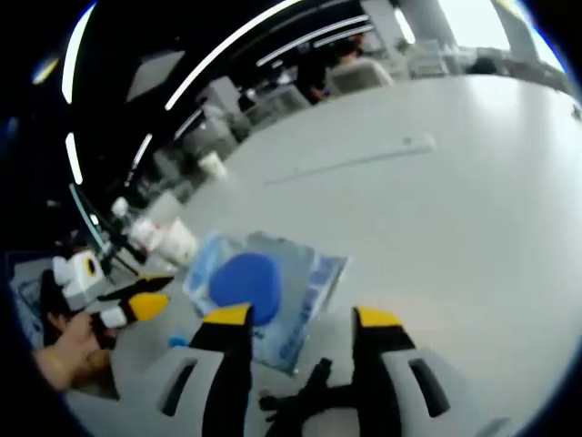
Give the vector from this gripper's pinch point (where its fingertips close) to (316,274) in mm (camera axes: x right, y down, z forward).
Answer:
(3, -12, 26)

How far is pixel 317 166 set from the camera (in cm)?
31.4

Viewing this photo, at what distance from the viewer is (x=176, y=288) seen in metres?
0.27

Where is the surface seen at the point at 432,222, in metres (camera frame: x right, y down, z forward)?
(0.119, 0.001, 0.144)

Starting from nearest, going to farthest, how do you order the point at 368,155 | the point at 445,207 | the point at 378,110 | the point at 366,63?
the point at 445,207
the point at 368,155
the point at 378,110
the point at 366,63

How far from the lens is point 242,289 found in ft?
0.59

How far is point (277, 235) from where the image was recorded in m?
0.24

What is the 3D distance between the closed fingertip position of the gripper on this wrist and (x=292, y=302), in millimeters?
30

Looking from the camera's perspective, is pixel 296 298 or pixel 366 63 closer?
pixel 296 298

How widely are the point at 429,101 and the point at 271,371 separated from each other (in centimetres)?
55.9

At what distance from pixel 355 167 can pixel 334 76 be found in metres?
1.50

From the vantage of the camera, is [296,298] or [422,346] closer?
[422,346]

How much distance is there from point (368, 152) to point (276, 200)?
16.2cm

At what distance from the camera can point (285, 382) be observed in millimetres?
107

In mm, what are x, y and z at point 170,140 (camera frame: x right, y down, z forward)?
(-3241, -2027, 3764)

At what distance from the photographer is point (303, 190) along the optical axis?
282 mm

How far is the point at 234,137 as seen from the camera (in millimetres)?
3048

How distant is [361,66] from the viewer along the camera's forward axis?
107.9cm

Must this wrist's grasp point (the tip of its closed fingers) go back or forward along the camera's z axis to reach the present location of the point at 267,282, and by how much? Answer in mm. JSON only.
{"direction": "forward", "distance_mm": 46}

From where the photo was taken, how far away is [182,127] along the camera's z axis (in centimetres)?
373.5

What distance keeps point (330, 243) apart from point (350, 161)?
151mm

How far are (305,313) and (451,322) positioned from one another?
0.352 feet

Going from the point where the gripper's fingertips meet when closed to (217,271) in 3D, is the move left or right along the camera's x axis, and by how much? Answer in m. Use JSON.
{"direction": "left", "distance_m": 0.114}

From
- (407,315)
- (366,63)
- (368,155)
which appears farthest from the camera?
(366,63)

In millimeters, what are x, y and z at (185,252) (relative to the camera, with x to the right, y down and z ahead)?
(-167, 46, 247)

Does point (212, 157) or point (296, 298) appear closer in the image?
point (296, 298)

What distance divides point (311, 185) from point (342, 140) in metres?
0.14
